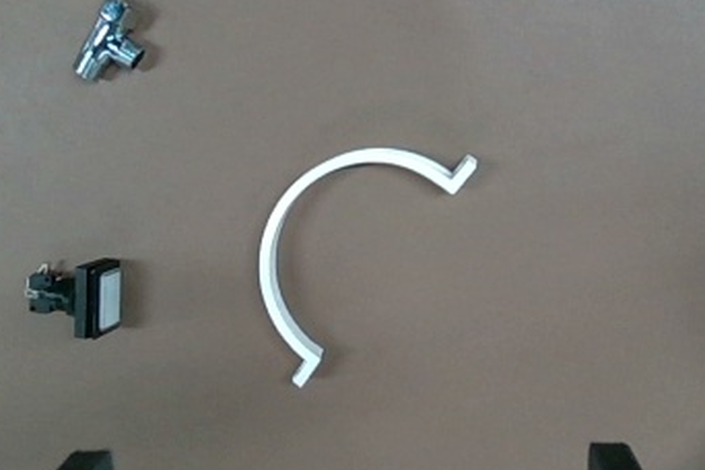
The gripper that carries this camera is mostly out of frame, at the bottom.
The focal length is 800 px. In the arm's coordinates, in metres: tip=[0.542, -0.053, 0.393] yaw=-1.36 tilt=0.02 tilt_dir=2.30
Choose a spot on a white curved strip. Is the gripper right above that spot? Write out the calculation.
White curved strip: pixel (365, 157)
Spot straight below the gripper: (401, 195)
Gap right in the picture ≈ -0.024 m
Gap up in the picture ≈ 0.028 m
Picture right, in the arm's axes = (cos(yaw), sin(yaw)) = (cos(-1.36), sin(-1.36)) = (0.209, -0.978)
Picture up, in the arm's axes = (-sin(yaw), cos(yaw)) = (0.978, 0.209)
Move = gap right × picture right + gap up × picture up = -0.024 × (0.209, -0.978) + 0.028 × (0.978, 0.209) = (0.022, 0.029) m
New position = tip + move = (0.542, -0.053) + (0.022, 0.029) = (0.564, -0.024) m
Length of the move = √(0.022² + 0.029²) = 0.036 m
Lined up (within 0.02 m)? 0.036 ≥ 0.02, so no
